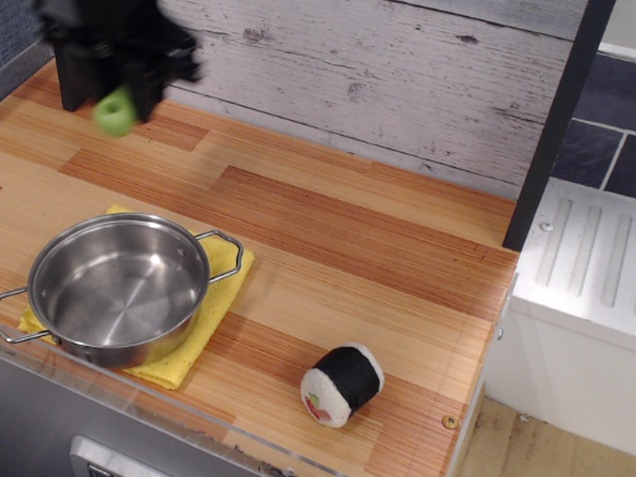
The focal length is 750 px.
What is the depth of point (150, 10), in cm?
41.2
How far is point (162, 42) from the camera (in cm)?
39.7
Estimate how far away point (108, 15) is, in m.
0.391
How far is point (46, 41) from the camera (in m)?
0.442
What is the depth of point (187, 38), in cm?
39.7
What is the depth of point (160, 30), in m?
0.403
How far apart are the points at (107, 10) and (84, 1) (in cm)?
1.3
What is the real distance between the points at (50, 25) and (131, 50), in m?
0.054
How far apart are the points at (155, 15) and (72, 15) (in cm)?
4.6
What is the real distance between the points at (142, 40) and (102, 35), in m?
0.023
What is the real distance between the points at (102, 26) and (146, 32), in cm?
2.4
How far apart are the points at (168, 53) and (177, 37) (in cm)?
2.1
